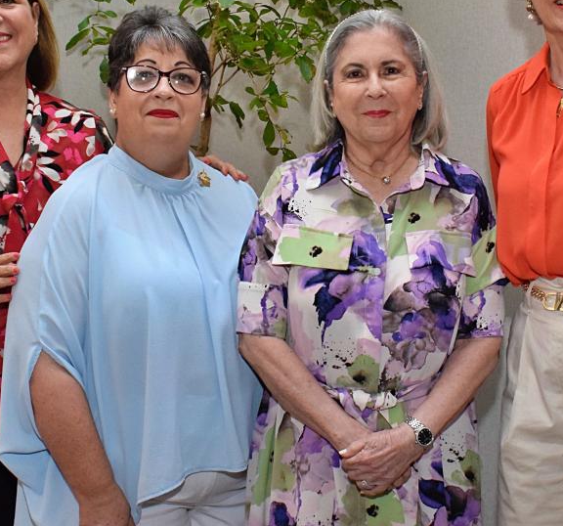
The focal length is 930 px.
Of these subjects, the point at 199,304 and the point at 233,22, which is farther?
the point at 233,22

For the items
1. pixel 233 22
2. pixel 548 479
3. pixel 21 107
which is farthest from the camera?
pixel 233 22

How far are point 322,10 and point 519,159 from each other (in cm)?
116

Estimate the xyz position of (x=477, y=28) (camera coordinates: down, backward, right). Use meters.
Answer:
(-0.71, -2.76, 0.59)

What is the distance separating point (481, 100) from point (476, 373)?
125cm

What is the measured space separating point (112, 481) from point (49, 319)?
12.9 inches

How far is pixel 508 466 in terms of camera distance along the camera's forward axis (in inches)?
69.5

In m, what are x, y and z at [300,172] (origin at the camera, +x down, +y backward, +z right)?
(-0.18, -1.83, 0.04)

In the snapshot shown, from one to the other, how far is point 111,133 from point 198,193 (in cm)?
141

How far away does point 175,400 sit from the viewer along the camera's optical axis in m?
1.74

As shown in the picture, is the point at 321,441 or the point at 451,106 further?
the point at 451,106

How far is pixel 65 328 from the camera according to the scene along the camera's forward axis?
66.4 inches

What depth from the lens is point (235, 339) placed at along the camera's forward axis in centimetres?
181

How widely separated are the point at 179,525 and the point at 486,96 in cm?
161

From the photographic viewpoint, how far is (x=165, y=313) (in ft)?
5.65

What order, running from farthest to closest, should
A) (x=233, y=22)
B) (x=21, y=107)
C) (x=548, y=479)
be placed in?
(x=233, y=22), (x=21, y=107), (x=548, y=479)

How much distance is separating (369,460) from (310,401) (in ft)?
0.49

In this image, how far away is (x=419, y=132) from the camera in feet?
6.08

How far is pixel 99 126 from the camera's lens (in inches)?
84.0

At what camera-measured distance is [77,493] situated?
174 centimetres

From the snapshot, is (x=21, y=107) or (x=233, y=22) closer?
(x=21, y=107)

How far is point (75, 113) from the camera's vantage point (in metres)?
2.10

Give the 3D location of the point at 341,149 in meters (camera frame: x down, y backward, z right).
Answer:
(-0.23, -1.84, 0.12)
